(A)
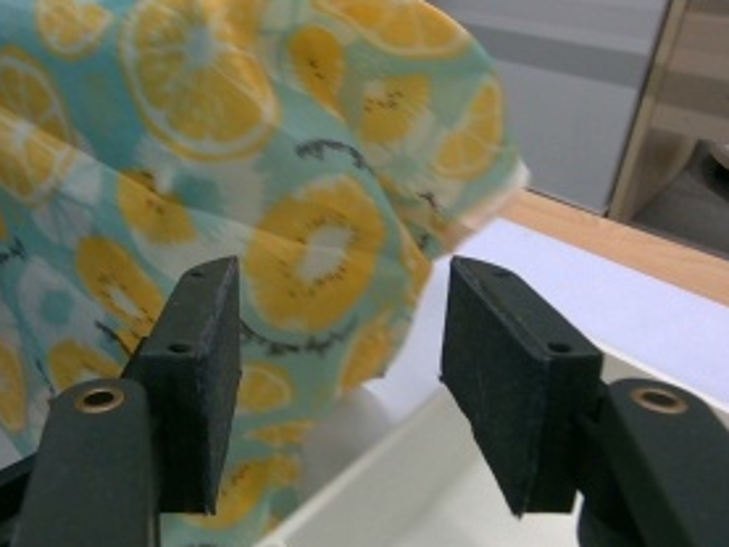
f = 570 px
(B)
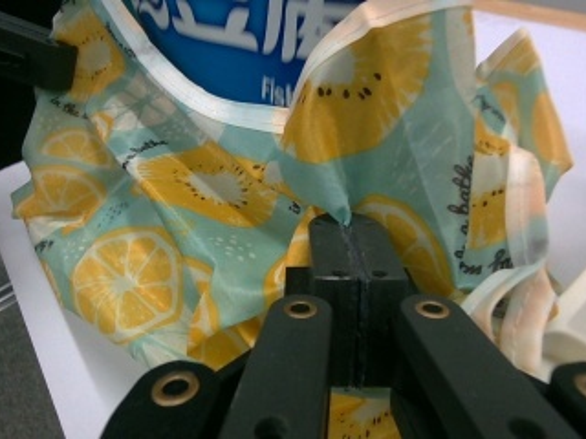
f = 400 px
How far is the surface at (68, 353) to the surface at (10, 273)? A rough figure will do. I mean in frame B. about 8 cm
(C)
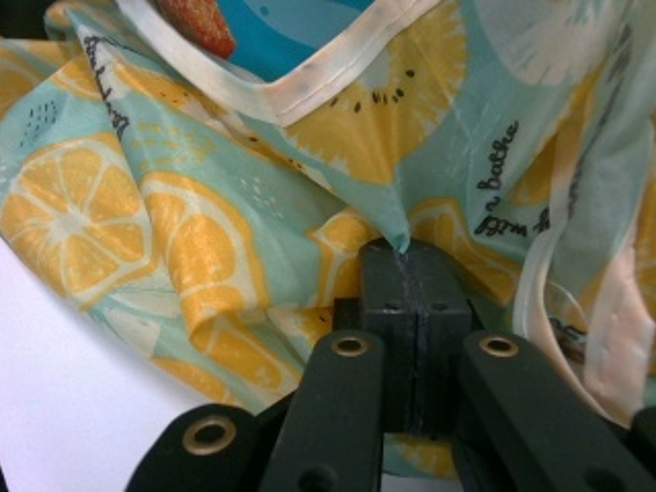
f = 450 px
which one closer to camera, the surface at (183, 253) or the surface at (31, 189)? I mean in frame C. the surface at (183, 253)
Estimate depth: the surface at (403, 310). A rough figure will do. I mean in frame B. about 7 cm
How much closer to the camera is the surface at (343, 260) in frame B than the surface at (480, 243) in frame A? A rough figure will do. 41 cm
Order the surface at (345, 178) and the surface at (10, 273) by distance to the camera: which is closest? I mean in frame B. the surface at (345, 178)
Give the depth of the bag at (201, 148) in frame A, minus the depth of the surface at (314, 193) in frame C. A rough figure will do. 5 cm
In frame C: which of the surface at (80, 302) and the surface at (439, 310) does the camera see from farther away the surface at (80, 302)
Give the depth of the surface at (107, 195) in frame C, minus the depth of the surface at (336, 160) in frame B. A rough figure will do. 3 cm
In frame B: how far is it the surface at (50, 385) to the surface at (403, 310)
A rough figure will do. about 19 cm
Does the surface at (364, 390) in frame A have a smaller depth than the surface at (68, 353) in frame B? no
